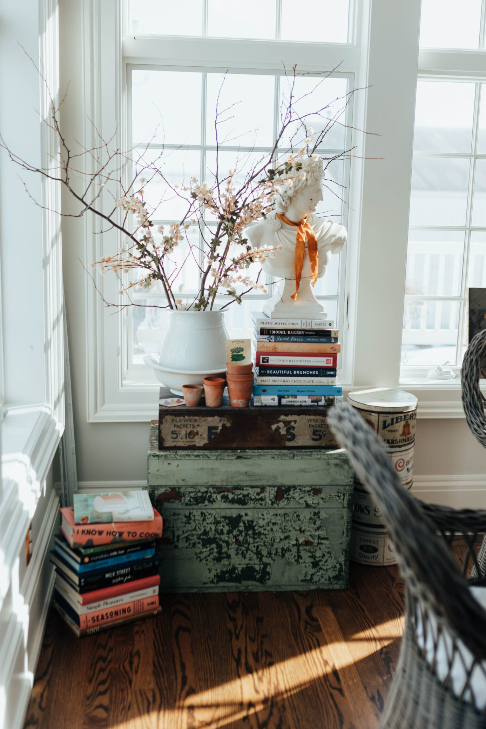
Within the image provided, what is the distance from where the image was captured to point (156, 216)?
9.13ft

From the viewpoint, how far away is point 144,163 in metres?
2.74

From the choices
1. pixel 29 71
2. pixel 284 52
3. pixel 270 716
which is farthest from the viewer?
pixel 284 52

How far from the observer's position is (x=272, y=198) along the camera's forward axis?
2.38m

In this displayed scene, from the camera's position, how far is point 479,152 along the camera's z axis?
9.50ft

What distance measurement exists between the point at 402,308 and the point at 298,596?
123 cm

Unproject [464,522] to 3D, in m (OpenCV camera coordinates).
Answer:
(0.44, 0.32, 1.35)

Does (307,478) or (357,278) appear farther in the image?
(357,278)

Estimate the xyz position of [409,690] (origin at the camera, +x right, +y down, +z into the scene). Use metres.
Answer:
(0.30, 0.59, 1.24)

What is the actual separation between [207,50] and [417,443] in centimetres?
185

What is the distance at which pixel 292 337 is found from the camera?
7.85ft

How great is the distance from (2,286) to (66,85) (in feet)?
2.82

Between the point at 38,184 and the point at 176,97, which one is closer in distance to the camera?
the point at 38,184

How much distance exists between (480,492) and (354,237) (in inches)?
50.4

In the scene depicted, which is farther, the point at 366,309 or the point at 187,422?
the point at 366,309

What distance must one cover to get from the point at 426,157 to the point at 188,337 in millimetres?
1347

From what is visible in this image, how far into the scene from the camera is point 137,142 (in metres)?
2.73

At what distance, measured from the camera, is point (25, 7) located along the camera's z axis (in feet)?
7.08

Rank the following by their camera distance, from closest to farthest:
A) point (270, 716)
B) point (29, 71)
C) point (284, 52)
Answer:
point (270, 716) < point (29, 71) < point (284, 52)

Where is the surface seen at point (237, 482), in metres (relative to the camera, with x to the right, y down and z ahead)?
(-0.02, 0.40, 2.33)

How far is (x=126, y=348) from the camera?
286 centimetres

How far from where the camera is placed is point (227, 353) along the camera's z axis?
2.32 metres

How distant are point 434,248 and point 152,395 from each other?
138 centimetres
